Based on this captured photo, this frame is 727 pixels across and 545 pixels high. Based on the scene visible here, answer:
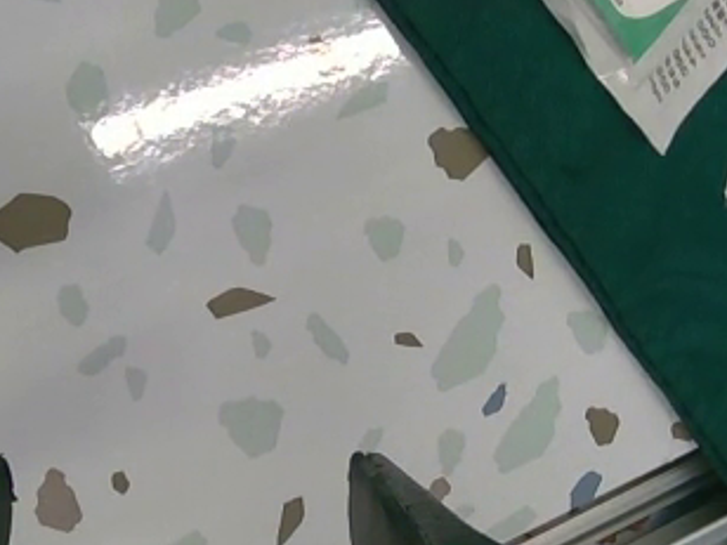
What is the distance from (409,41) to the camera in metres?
0.238

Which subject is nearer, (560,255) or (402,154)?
(402,154)

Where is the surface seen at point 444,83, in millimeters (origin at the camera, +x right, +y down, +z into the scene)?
(20, -48, 243)

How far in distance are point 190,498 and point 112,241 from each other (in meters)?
0.082

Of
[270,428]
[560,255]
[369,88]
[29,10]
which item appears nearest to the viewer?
[29,10]

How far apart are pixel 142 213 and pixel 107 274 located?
1.8 centimetres

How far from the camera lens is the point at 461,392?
0.289 m

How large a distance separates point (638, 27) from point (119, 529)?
19.7 cm

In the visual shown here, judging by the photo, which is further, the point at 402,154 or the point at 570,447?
the point at 570,447

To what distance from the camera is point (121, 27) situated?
0.205m

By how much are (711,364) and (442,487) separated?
102 mm

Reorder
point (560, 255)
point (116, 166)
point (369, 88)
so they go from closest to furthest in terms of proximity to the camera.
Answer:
point (116, 166) < point (369, 88) < point (560, 255)

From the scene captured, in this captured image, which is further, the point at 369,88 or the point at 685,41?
the point at 685,41

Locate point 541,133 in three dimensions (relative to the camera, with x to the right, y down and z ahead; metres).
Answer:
(0.047, -0.038, 0.261)

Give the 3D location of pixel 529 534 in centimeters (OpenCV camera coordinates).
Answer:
(5.7, 9.2, 32.8)

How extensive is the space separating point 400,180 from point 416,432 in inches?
3.23

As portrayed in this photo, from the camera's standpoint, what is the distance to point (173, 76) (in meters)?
0.214

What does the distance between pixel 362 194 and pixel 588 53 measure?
7.0cm

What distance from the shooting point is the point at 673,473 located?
1.150 ft

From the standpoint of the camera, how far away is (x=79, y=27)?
0.657 feet

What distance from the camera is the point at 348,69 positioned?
0.234 meters

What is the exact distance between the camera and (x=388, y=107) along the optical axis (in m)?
0.243

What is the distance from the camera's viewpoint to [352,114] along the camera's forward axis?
23.9cm
